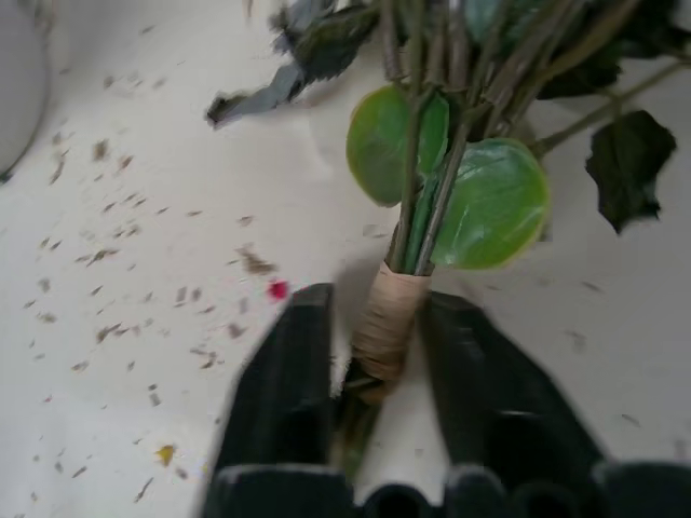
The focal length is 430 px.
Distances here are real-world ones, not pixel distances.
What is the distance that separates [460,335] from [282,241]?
59mm

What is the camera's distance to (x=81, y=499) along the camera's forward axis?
0.407 feet

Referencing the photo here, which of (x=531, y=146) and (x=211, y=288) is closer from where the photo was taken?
(x=531, y=146)

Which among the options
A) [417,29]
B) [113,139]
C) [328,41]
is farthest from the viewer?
[113,139]

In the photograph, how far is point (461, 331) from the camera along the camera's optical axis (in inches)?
3.27

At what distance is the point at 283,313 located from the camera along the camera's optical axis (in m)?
0.09

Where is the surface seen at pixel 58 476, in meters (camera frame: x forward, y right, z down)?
(0.126, -0.084, 0.065)

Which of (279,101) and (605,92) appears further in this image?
(279,101)

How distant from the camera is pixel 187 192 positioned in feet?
0.43

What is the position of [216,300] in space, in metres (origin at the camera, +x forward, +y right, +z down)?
(0.124, -0.036, 0.013)

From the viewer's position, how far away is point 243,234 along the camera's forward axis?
0.12 m

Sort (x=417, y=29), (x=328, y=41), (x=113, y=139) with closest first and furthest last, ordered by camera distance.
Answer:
1. (x=417, y=29)
2. (x=328, y=41)
3. (x=113, y=139)

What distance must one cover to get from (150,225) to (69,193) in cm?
3.2

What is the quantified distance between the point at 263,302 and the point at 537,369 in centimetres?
7.3

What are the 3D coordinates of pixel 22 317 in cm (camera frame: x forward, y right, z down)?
(13.5, -10.2, 1.9)

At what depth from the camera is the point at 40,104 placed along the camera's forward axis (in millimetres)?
135

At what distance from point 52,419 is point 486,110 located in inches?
5.82

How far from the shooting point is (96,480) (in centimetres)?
12.4

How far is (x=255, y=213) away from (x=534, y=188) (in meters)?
0.07

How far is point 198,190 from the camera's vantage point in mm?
131

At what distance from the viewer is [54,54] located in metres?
0.14

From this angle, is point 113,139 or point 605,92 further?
point 113,139

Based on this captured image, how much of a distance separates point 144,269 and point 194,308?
0.87 inches
